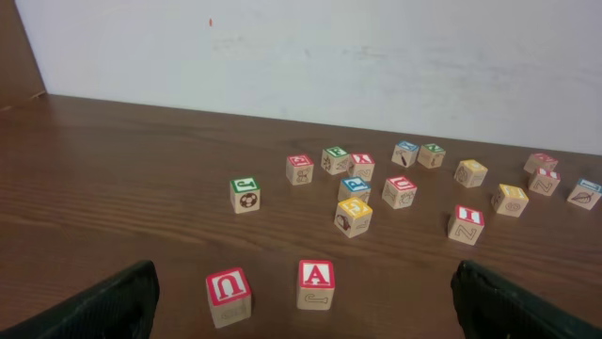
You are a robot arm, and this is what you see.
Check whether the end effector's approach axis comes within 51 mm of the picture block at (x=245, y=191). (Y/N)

N

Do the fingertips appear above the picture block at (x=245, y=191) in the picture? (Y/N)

N.

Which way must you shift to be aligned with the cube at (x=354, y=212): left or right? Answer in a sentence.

Relative to the end effector, the cube at (x=354, y=212) falls on the right.

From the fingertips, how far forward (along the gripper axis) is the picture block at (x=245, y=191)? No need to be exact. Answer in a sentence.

The forward offset of the picture block at (x=245, y=191) from the gripper's fingertips along the gripper's axis is 238 mm.

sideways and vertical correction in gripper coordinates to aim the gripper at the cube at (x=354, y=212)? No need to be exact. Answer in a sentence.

Aligning the claw with the cube at (x=354, y=212) in the gripper's own frame takes 57 mm right and 121 mm down.

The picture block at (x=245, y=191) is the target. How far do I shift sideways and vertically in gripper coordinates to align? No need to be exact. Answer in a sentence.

The alignment correction needed for the picture block at (x=245, y=191) in the end effector's frame is 67 mm left and 107 mm down.

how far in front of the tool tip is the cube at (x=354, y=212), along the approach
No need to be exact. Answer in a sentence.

The fingertips would come level with the cube at (x=354, y=212) after a forward move of 216 mm.

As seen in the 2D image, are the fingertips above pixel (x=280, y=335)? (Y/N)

Y.

